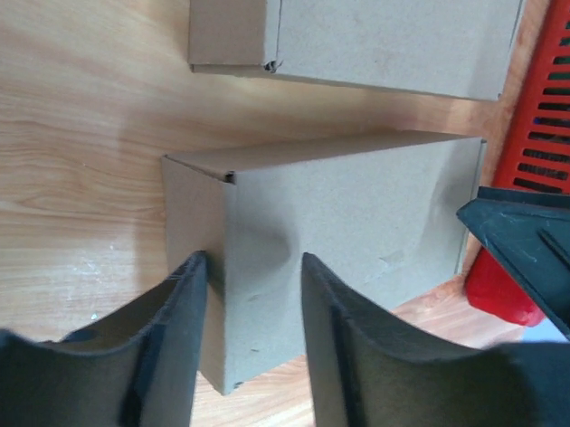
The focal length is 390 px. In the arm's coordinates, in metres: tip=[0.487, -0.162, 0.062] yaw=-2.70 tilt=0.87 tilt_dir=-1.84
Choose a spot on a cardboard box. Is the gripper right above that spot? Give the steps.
Cardboard box: pixel (406, 42)
Spot straight below the gripper: (253, 259)
Error right in the picture ≈ 0.069 m
Error up in the picture ≈ 0.082 m
Picture right, in the arm's axes = (cos(yaw), sin(yaw)) = (cos(-2.70), sin(-2.70)) = (-0.904, -0.427)
Picture up, in the arm's axes = (-sin(yaw), cos(yaw)) = (0.427, -0.904)
Move = error right × picture right + error up × picture up = 0.069 × (-0.904, -0.427) + 0.082 × (0.427, -0.904) = (-0.027, -0.104) m
Goal = tip + move = (0.487, -0.162) + (-0.027, -0.104) = (0.460, -0.266) m
Distance to move = √((-0.027)² + (-0.104)²) = 0.107 m
Lined up (within 0.02 m)? 0.107 ≥ 0.02, so no
